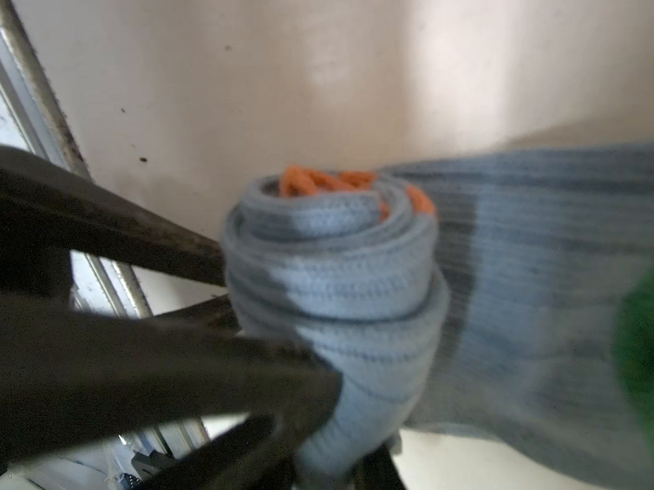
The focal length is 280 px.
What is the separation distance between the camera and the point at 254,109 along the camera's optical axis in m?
0.07

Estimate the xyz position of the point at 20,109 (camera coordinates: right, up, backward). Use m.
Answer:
(-0.117, 0.048, -0.100)

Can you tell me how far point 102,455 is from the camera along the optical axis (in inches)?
9.94

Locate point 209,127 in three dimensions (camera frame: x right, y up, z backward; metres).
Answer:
(-0.035, 0.033, -0.081)

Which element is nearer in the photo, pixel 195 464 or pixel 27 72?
pixel 195 464

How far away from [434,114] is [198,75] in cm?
6.3

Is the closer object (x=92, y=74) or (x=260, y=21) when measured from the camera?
(x=260, y=21)

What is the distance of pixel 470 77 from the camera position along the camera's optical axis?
0.06m

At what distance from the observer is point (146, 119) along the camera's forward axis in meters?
0.09

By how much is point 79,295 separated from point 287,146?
151 millimetres

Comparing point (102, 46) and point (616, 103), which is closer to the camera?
point (616, 103)

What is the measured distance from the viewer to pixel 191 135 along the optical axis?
0.275 feet

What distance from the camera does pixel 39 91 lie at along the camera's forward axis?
0.10 m

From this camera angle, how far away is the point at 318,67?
0.06 meters

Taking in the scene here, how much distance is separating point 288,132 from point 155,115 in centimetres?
4.7

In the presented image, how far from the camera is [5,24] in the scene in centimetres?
8.6
